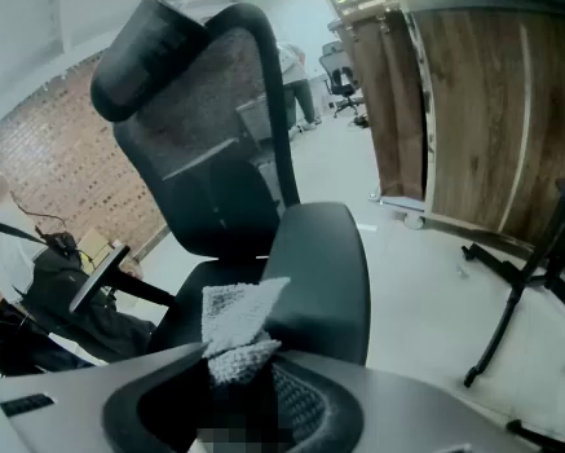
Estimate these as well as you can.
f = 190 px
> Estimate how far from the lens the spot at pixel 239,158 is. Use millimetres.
Maybe 366 millimeters.
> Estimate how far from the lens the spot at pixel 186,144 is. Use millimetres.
Maybe 370 millimeters.
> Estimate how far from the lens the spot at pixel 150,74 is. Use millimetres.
Maybe 265 millimeters.
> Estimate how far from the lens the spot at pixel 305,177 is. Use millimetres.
Maybe 1993 millimeters.
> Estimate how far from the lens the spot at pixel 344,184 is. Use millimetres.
Maybe 1677 millimeters.
